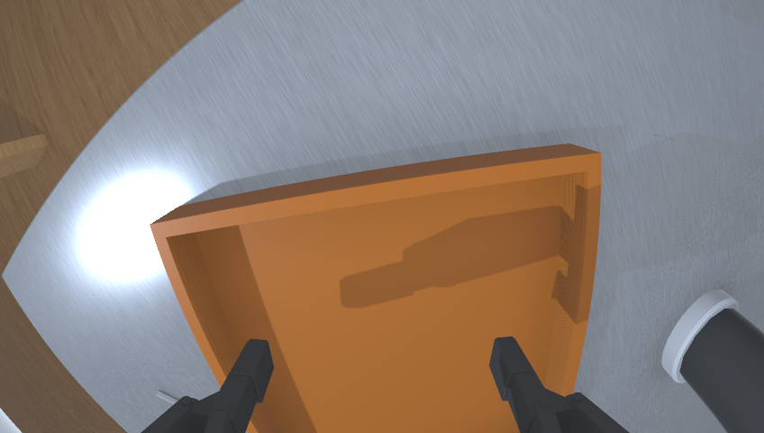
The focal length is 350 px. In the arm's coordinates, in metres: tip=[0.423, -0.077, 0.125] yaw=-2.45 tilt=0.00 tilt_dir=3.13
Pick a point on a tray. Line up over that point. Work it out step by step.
Tray: pixel (395, 287)
Spot straight below the gripper: (380, 311)
Gap right in the image: about 0.008 m
Gap up in the image: about 0.016 m
Image right, in the arm's axes = (cos(yaw), sin(yaw)) = (cos(-2.45), sin(-2.45)) = (-0.770, -0.638)
Image up, in the arm's axes = (-sin(yaw), cos(yaw)) = (0.638, -0.770)
Move = gap right * image right + gap up * image up = 0.008 * (-0.770, -0.638) + 0.016 * (0.638, -0.770) = (0.004, -0.017) m
New position = tip + move = (0.423, -0.077) + (0.004, -0.017) = (0.427, -0.094) m
Length of the move = sqrt(0.004^2 + (-0.017)^2) = 0.017 m
Lined up already (within 0.02 m)? 0.017 < 0.02, so yes
